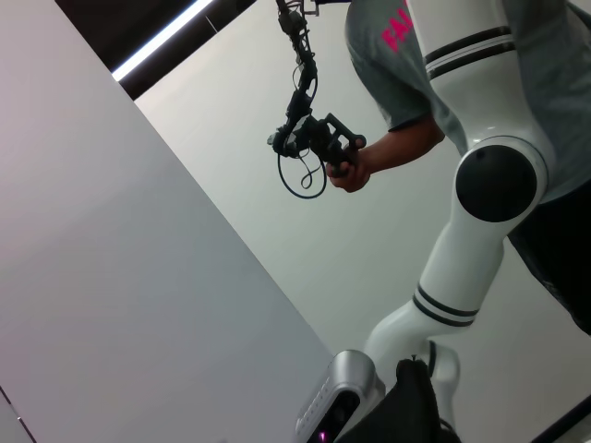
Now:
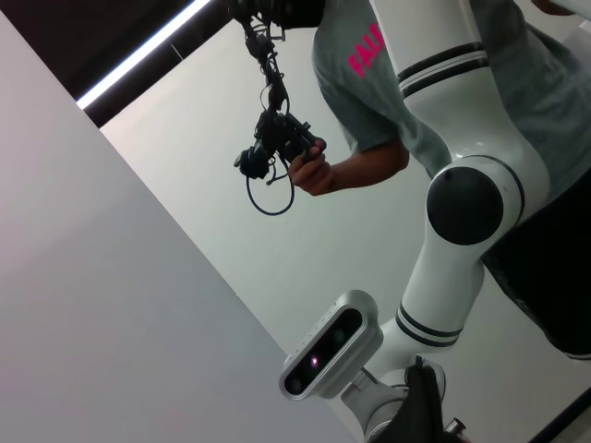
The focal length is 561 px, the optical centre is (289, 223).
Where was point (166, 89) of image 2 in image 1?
[200, 62]
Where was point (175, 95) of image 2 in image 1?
[209, 68]
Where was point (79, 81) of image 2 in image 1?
[115, 51]
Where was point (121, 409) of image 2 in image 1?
[151, 372]
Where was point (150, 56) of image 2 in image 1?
[186, 28]
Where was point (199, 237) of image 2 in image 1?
[229, 210]
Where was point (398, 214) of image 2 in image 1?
[428, 193]
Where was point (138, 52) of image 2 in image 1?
[174, 23]
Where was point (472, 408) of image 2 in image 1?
[495, 389]
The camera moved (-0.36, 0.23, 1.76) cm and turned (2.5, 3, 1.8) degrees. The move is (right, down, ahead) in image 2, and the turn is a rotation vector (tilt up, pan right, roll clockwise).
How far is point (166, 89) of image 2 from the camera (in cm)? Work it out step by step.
Same point in image 1: (200, 62)
Lens distortion: small
With the camera's turn undone = (200, 62) rotated by (-2.5, -3, -1.8) degrees = (166, 90)
Parallax in y = 90 - 89 = 1 px, too small to triangulate
Depth by eye ≈ 306.0 cm
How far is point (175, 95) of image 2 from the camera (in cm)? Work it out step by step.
Same point in image 1: (209, 68)
Lens distortion: small
With the camera's turn undone = (209, 68) rotated by (-2.5, -3, -1.8) degrees = (175, 96)
Parallax in y = 96 - 95 = 1 px, too small to triangulate
Depth by eye ≈ 303.5 cm
